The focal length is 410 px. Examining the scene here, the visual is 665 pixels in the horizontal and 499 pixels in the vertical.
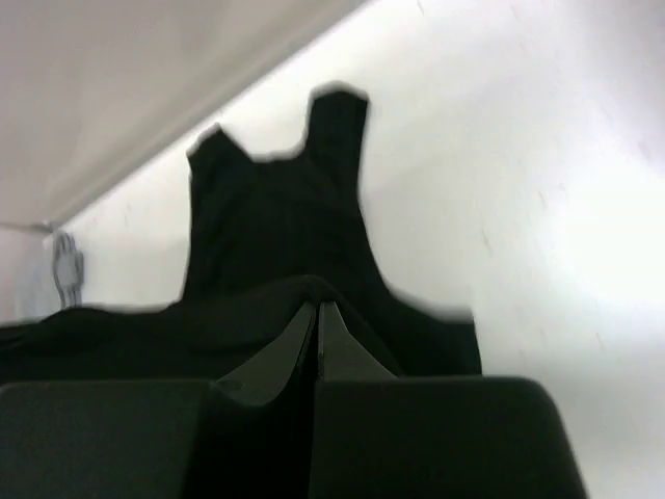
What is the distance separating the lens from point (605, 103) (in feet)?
0.83

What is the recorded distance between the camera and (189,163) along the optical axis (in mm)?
495

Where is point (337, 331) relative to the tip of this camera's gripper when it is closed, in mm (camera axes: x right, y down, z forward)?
(6, 1, -40)

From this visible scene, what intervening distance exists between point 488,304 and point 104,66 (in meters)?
0.42

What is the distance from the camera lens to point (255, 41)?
41.2 cm

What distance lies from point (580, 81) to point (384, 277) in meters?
0.19

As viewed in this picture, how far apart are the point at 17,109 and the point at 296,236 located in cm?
35.0

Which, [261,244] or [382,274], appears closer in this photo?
[382,274]

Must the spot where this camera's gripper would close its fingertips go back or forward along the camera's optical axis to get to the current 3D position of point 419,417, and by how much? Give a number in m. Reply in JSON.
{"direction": "back", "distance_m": 0.117}

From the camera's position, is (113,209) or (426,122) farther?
(113,209)

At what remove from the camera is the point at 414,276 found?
0.32 m

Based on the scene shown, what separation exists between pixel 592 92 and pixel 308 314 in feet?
0.82

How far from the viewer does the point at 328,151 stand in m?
0.37

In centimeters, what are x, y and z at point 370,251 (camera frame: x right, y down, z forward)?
(3.0, -0.2, 33.9)

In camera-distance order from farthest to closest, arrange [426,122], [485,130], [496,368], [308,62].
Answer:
[308,62] → [426,122] → [485,130] → [496,368]

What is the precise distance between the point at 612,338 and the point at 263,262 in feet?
0.96

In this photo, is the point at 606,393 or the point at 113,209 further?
the point at 113,209

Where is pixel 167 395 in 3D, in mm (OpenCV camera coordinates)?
(-14, 12, 33)

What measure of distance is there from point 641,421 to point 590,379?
3.1cm

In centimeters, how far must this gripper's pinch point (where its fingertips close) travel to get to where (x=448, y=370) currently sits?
17.6

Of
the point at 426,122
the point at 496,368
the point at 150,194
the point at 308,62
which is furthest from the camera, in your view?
the point at 150,194

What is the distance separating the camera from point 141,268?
0.55m

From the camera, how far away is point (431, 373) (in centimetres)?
29.3

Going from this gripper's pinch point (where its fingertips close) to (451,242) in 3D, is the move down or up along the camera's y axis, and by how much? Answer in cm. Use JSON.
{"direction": "up", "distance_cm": 2.7}

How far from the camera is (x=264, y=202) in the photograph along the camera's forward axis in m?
0.41

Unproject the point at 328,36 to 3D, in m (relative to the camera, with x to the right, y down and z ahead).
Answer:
(-0.005, -0.211, 0.395)

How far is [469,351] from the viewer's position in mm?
284
